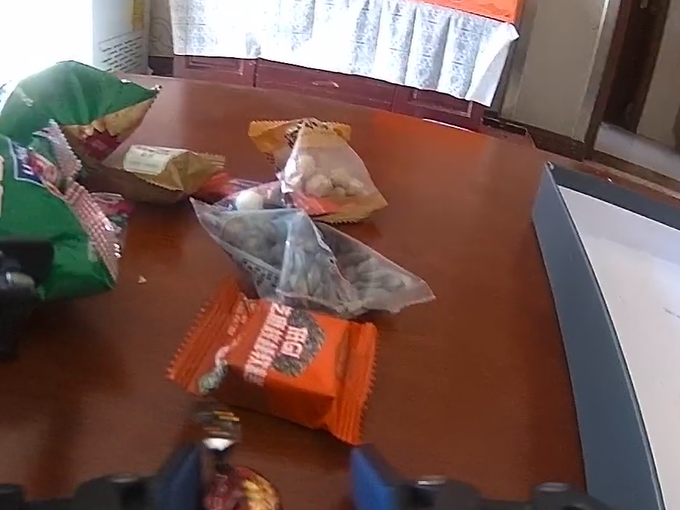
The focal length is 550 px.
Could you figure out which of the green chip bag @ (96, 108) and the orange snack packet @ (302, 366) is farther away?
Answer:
That would be the green chip bag.
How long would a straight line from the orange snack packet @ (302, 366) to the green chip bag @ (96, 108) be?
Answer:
They're about 22.6 centimetres apart.
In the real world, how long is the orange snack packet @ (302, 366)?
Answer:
Around 7.1 centimetres, longest side.
